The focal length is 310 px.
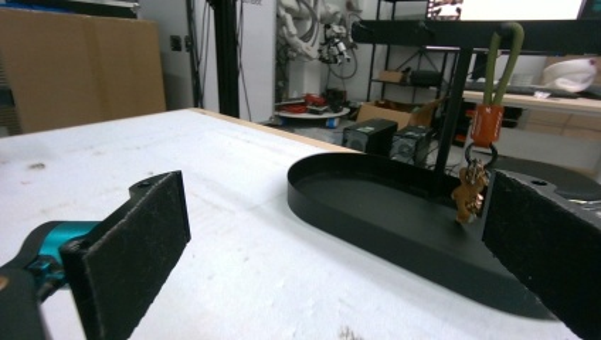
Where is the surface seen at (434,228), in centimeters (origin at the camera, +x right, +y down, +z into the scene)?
(13.8, 5.9, 31.3)

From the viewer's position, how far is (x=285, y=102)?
9.946 feet

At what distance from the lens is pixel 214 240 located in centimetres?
27.3

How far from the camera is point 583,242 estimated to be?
0.061 m

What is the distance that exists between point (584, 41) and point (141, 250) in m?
0.325

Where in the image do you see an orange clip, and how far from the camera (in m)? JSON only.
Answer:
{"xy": [488, 125], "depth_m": 0.255}

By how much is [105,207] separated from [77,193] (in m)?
0.058

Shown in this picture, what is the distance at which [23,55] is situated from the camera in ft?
4.545

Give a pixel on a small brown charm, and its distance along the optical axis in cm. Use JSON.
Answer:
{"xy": [468, 193], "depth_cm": 30.2}

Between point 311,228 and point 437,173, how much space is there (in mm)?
174

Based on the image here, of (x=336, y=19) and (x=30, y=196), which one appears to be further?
(x=336, y=19)

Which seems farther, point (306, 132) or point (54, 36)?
point (306, 132)

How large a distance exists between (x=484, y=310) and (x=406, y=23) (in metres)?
0.268

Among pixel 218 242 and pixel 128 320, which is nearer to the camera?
pixel 128 320

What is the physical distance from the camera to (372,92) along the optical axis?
334.0 centimetres

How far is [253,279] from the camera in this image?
0.230 metres

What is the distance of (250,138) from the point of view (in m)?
0.561

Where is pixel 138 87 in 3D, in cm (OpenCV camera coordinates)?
(-94.7, -49.1, 179.6)

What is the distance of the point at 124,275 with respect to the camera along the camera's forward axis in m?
0.062
